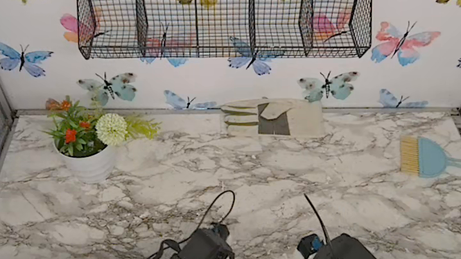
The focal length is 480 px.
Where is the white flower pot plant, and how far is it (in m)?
(85, 138), 0.987 m
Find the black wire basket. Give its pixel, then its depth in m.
(144, 3), 0.994 m
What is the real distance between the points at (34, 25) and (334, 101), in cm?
75.0
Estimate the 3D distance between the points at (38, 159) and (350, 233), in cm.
73.4
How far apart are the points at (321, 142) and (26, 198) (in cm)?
69.8
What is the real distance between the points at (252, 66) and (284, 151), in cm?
22.3
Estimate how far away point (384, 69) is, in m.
1.176
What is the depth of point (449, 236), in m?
1.012
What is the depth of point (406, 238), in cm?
100.9
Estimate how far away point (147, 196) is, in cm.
107.1
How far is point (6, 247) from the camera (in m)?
0.994
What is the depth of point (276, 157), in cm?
114.5
